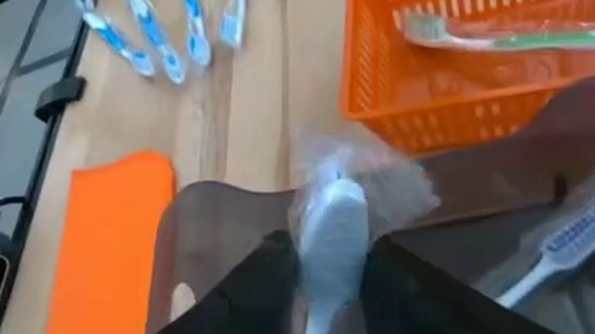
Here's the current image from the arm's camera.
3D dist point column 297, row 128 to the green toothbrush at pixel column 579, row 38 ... 16.1 centimeters.
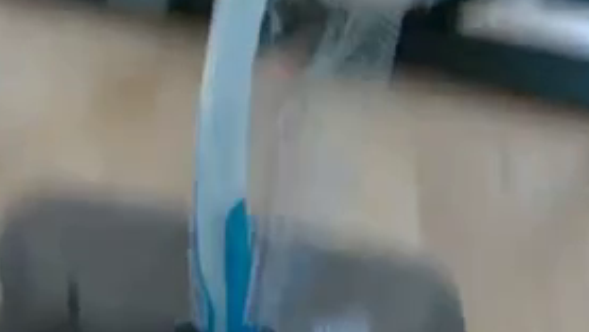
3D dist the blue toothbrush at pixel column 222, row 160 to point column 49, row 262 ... 24.7 centimeters.
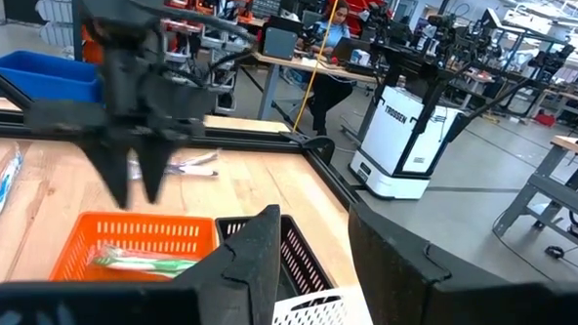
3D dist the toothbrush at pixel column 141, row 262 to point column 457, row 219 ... 264.6 centimeters.
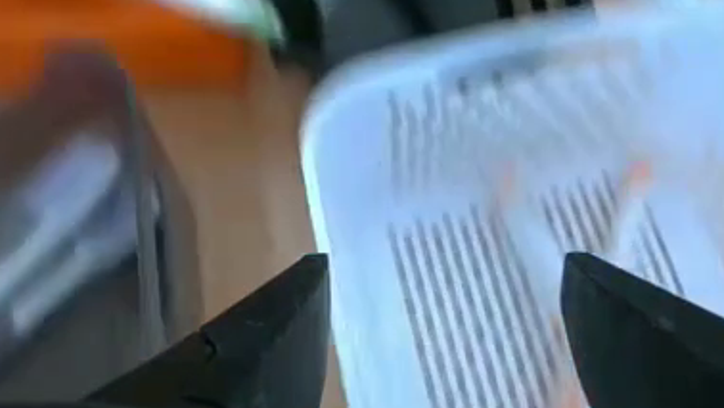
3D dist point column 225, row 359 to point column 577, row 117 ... 17.7 centimeters.
